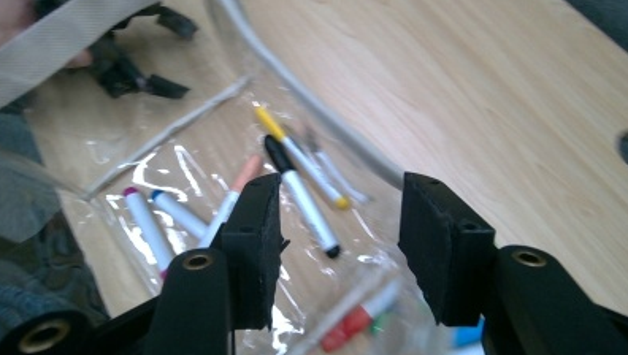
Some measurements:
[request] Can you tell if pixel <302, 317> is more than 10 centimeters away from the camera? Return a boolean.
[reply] true
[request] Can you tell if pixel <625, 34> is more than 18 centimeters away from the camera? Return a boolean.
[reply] true
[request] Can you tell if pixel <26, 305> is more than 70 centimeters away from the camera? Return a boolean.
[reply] false
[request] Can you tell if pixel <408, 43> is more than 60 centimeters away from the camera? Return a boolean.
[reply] false
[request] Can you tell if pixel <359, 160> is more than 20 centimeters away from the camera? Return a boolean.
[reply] true
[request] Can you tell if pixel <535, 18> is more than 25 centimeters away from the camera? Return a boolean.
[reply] true
